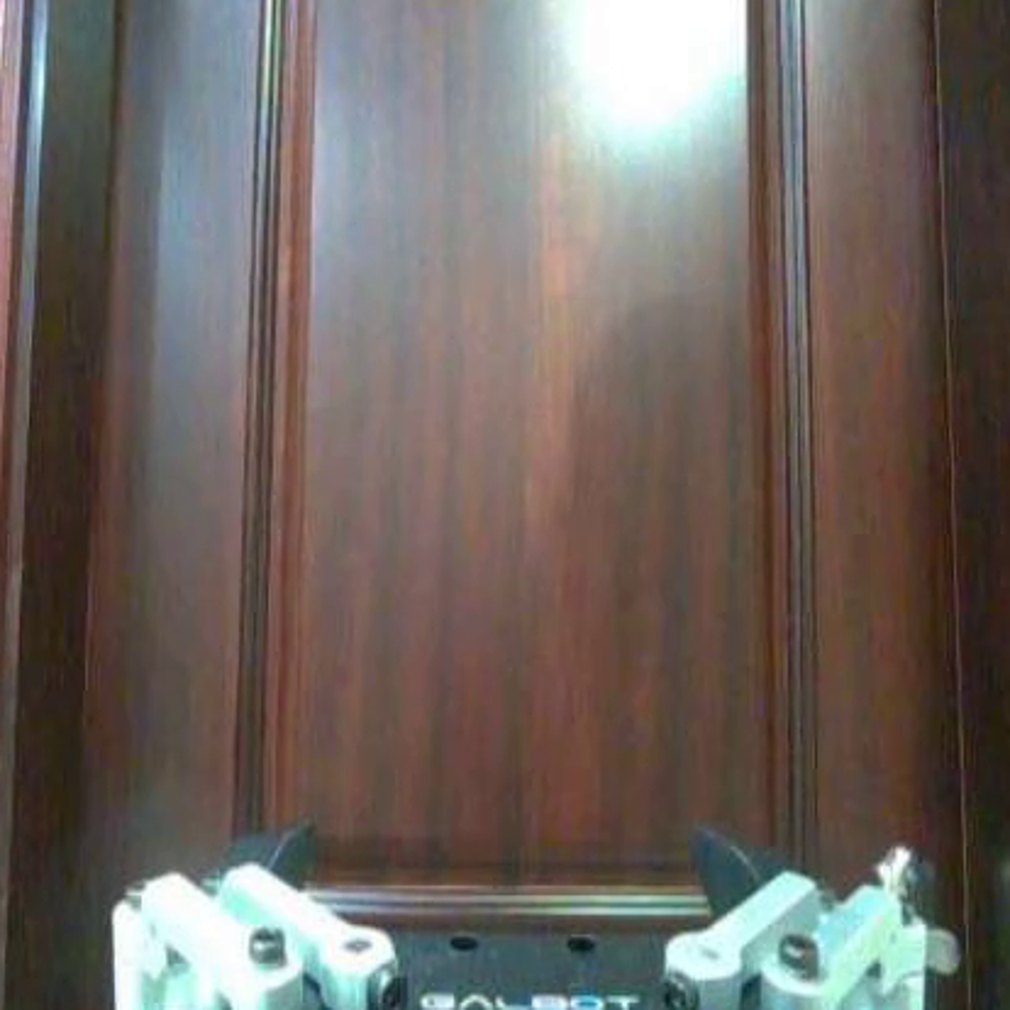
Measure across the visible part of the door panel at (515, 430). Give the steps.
Actual size ≈ 37.0 cm
Edges: (289, 430), (764, 430)
Size in the image = 764 − 289 = 475 px
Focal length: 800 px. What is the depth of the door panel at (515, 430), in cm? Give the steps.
Distance = focal length × actual size / size in the image = 800 × 37.0 / 475 = 62.3 cm
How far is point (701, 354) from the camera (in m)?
0.626
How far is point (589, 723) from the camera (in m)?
0.600
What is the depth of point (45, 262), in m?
0.539
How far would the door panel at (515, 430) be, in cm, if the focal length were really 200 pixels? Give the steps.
Distance = focal length × actual size / size in the image = 200 × 37.0 / 475 = 15.6 cm
